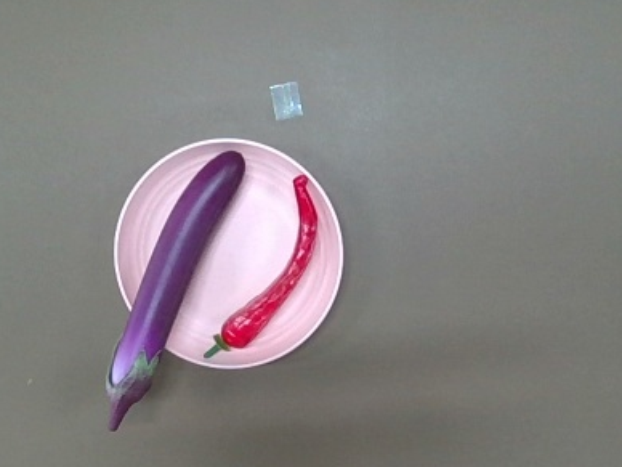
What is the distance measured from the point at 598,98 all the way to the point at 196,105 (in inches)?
13.72

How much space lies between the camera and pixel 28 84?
1.826ft

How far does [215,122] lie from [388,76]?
0.16 meters

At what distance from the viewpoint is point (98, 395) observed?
56.3 centimetres

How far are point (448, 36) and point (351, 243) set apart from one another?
0.641ft

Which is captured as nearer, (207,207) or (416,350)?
(207,207)

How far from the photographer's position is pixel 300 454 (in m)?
0.56

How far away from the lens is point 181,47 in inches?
21.80

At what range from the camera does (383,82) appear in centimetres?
55.1

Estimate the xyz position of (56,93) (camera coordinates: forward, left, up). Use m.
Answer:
(0.557, 0.226, 0.124)

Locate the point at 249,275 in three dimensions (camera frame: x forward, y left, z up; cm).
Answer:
(55.0, 5.5, -3.7)

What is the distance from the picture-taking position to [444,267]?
554 mm

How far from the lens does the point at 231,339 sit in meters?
0.53

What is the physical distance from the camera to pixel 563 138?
0.55 m

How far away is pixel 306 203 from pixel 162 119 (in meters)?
0.15

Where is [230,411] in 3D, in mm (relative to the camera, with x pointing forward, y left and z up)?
(560, 75, -164)

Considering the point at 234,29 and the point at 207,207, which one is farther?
the point at 234,29

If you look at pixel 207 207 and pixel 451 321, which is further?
pixel 451 321

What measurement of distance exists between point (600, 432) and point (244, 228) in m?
0.37

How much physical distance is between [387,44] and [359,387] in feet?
0.99

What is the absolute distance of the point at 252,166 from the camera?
543 millimetres
